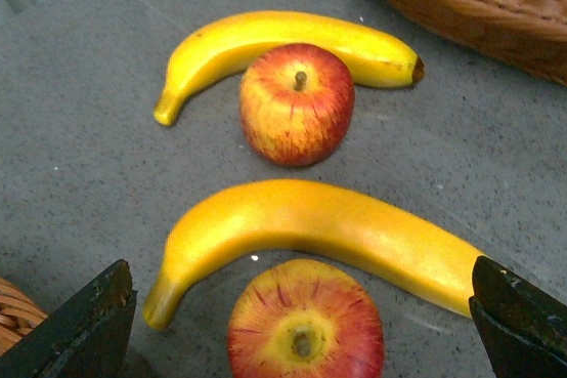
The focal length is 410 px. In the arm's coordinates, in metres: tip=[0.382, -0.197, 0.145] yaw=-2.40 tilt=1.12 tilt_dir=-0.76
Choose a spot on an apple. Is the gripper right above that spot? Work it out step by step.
Apple: at (305, 338)
Where the gripper would land: (299, 334)
Offset right in the image ≈ 0.003 m
Offset up in the image ≈ -0.001 m
Image right, in the arm's axes = (cos(yaw), sin(yaw)) = (cos(-2.40), sin(-2.40)) = (-0.737, -0.675)
Image up, in the arm's axes = (-sin(yaw), cos(yaw)) = (0.675, -0.737)
Move = offset right · image right + offset up · image up = 0.003 · (-0.737, -0.675) + (-0.001) · (0.675, -0.737) = (-0.003, -0.001) m
New position = tip + move = (0.382, -0.197) + (-0.003, -0.001) = (0.379, -0.198) m
Length of the move = √((-0.003)² + (-0.001)²) = 0.003 m
Lined up (within 0.02 m)? 0.003 < 0.02, so yes
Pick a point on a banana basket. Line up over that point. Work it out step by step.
Banana basket: at (469, 2)
Where the gripper would land: (299, 334)
Offset right in the image ≈ 0.119 m
Offset up in the image ≈ 0.202 m
Image right, in the arm's axes = (cos(yaw), sin(yaw)) = (cos(-2.40), sin(-2.40)) = (-0.737, -0.675)
Image up, in the arm's axes = (-sin(yaw), cos(yaw)) = (0.675, -0.737)
Move = offset right · image right + offset up · image up = 0.119 · (-0.737, -0.675) + 0.202 · (0.675, -0.737) = (0.049, -0.229) m
New position = tip + move = (0.382, -0.197) + (0.049, -0.229) = (0.431, -0.426) m
Length of the move = √(0.049² + (-0.229)²) = 0.234 m
Lined up already (within 0.02 m)? 0.234 ≥ 0.02, so no
